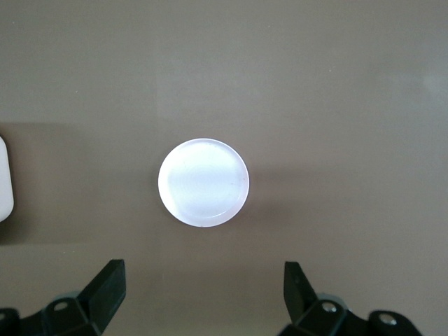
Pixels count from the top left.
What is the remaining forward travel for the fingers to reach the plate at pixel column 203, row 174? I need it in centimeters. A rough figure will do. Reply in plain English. Looks like 41 centimeters.
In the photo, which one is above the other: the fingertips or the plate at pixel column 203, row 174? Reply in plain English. In the photo, the plate at pixel column 203, row 174 is above the fingertips.
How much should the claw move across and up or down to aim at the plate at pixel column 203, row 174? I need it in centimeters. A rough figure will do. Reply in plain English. Needs 3 centimeters left and 0 centimeters up to point at the plate at pixel column 203, row 174.
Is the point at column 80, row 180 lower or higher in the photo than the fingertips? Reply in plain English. In the photo, the point at column 80, row 180 appears higher than the fingertips.
